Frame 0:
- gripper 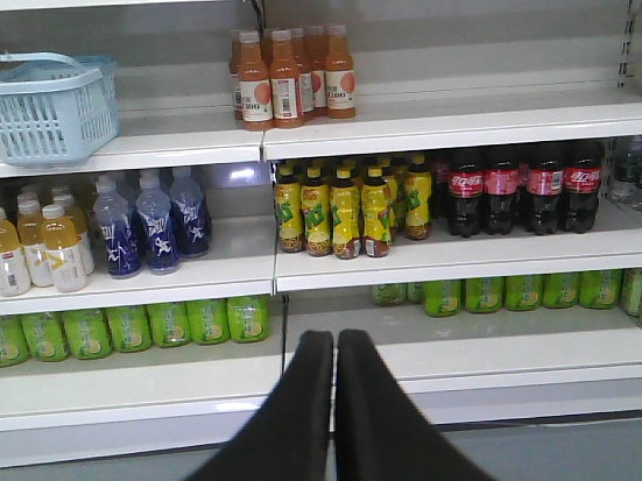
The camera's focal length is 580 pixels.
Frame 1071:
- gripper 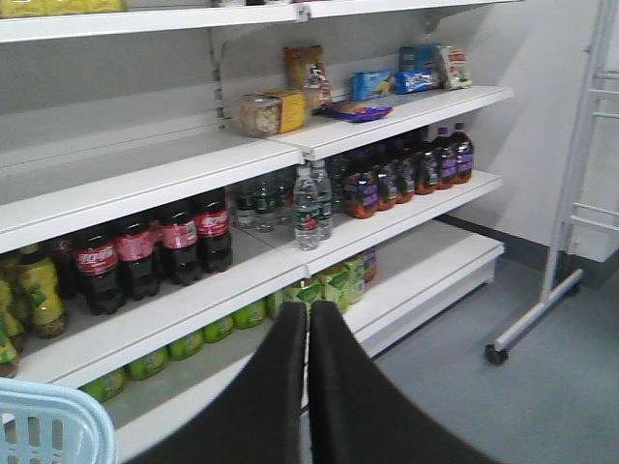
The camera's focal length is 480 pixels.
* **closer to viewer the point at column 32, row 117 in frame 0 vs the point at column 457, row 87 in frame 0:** the point at column 32, row 117 in frame 0
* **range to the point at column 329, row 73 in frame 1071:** 1520 millimeters
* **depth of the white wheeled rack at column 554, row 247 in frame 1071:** 1479 millimeters
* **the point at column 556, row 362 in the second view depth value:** 1427 millimeters
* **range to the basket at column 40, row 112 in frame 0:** 1018 millimeters
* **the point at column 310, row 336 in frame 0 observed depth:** 111 millimeters
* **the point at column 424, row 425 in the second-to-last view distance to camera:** 83 millimeters
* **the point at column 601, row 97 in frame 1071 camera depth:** 1260 millimeters
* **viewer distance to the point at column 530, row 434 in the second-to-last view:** 1346 millimeters
